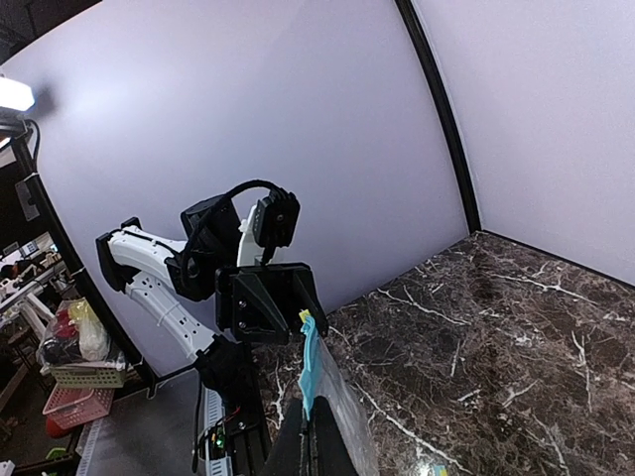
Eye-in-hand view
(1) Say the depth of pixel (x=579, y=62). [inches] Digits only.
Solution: 16.0
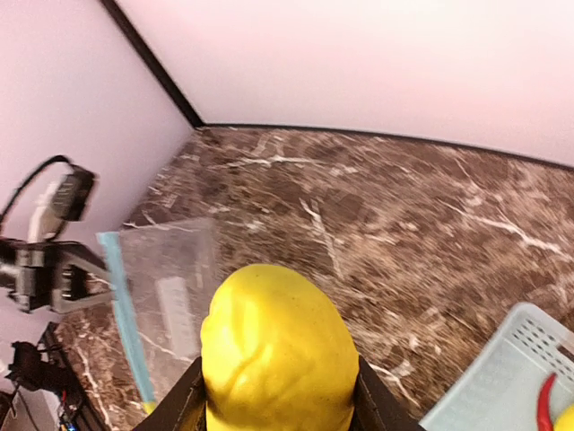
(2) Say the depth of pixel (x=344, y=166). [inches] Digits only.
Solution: 20.8
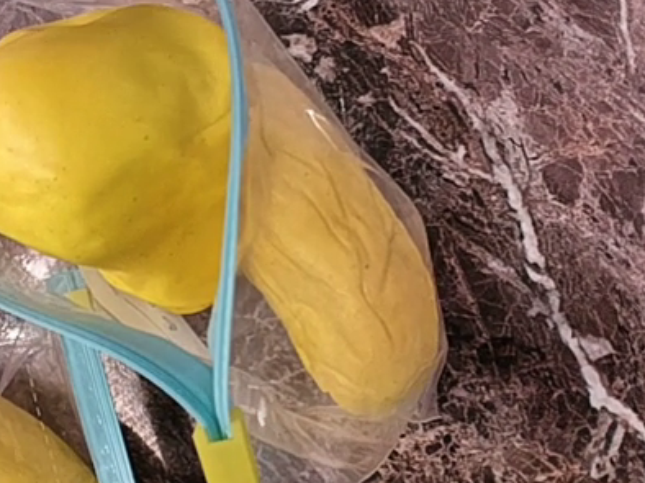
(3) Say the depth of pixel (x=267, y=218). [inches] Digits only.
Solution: 5.3
